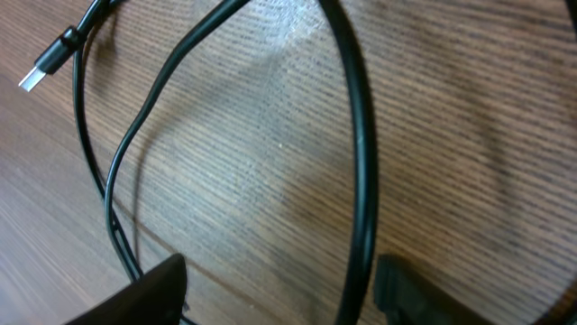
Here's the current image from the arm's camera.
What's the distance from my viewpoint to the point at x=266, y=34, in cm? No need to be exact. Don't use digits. ten centimetres
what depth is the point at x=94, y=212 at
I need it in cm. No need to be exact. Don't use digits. eighteen centimetres
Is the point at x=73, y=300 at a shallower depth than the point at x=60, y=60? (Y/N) N
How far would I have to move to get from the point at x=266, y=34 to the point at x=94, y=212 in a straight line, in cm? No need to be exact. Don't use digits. sixteen centimetres
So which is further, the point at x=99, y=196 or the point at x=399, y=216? the point at x=99, y=196
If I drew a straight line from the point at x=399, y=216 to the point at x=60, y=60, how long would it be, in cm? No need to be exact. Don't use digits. fifteen centimetres
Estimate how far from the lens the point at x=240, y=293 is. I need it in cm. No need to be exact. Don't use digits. fourteen centimetres
